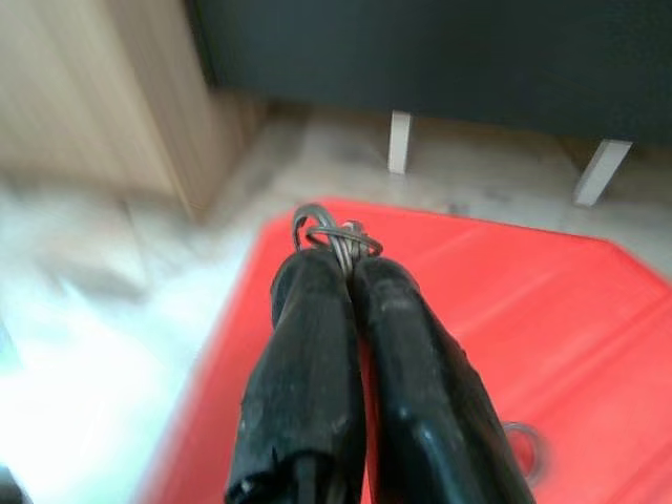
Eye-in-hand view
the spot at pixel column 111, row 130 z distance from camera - 76.6 cm
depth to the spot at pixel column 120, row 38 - 59.7 cm
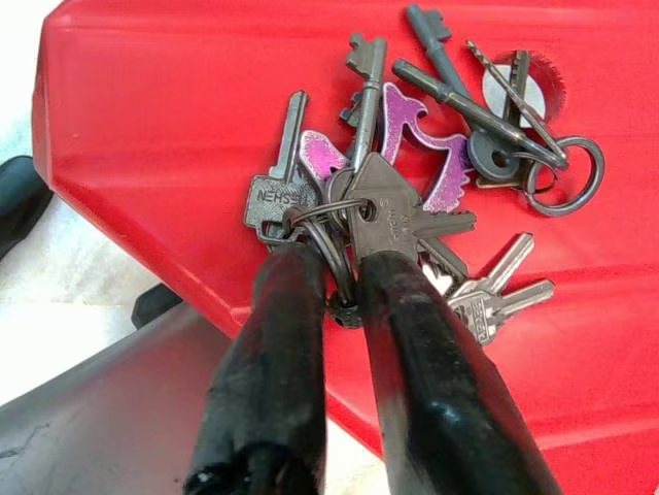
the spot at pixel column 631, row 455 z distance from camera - 13.8 cm
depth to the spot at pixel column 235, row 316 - 12.5 cm
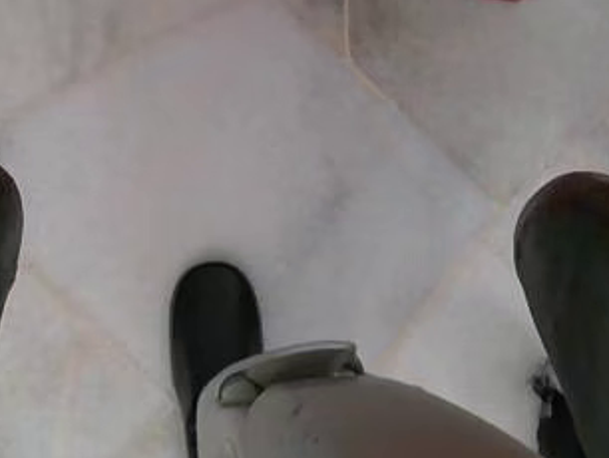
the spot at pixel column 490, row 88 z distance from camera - 67.2 cm
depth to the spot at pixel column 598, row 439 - 9.5 cm
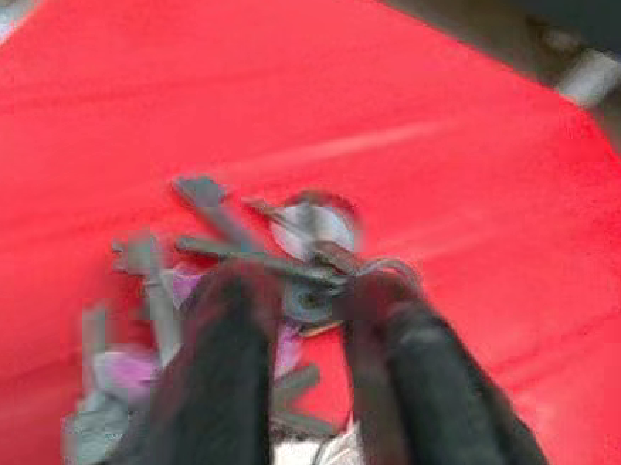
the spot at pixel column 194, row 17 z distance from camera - 23.3 cm
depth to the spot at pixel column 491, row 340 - 20.3 cm
